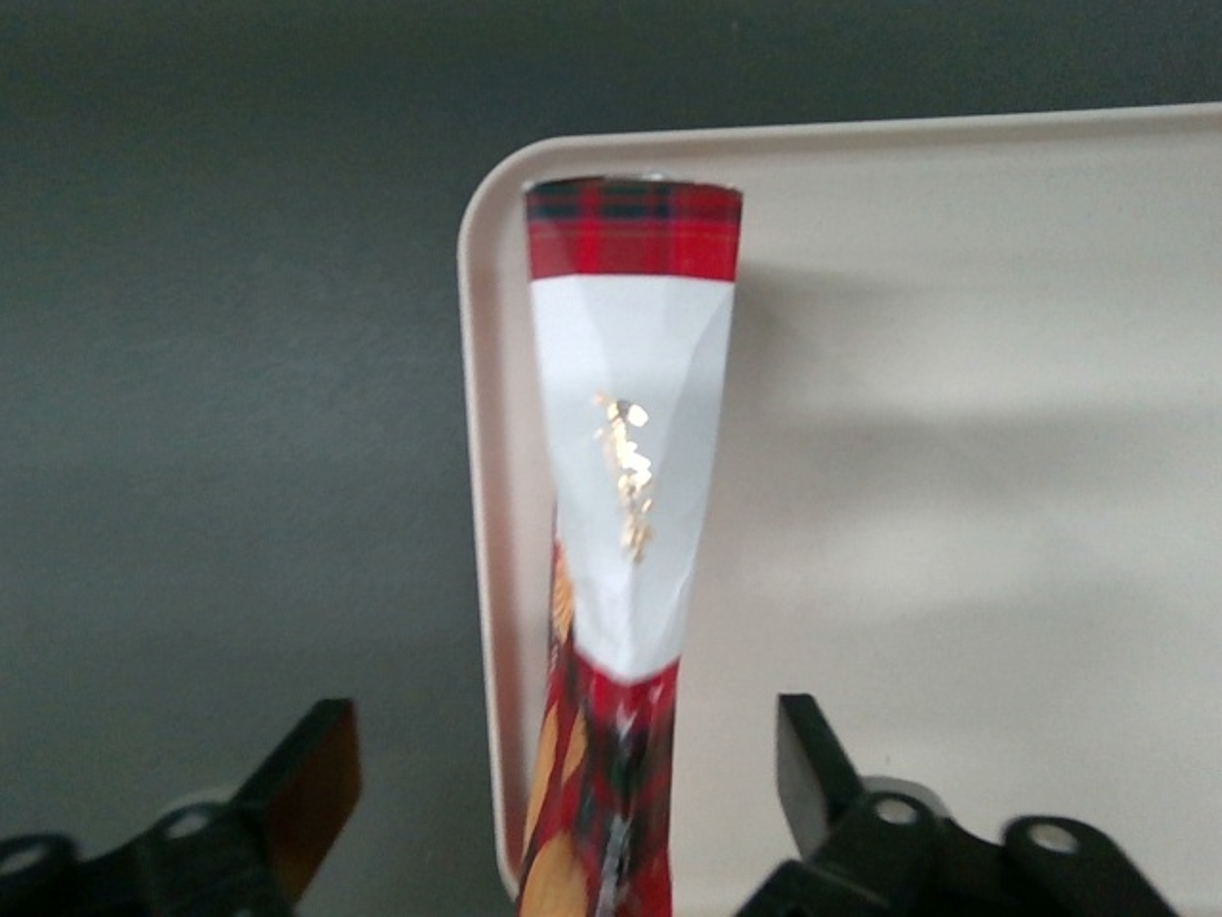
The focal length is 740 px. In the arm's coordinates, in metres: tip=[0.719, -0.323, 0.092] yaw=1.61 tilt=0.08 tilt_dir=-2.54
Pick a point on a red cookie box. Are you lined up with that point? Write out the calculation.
Red cookie box: at (629, 518)
Going straight down, the gripper lands at: (561, 705)
Error right in the image: about 0.016 m
Error up in the image: about 0.046 m
Image right, in the arm's axes = (cos(yaw), sin(yaw)) = (cos(1.61), sin(1.61)) = (-0.039, 0.999)
Image up, in the arm's axes = (-sin(yaw), cos(yaw)) = (-0.999, -0.039)
Move = error right * image right + error up * image up = 0.016 * (-0.039, 0.999) + 0.046 * (-0.999, -0.039) = (-0.047, 0.014) m
New position = tip + move = (0.719, -0.323) + (-0.047, 0.014) = (0.672, -0.309) m
Distance to move = sqrt((-0.047)^2 + 0.014^2) = 0.049 m
Lined up (within 0.02 m)? 0.049 >= 0.02, so no
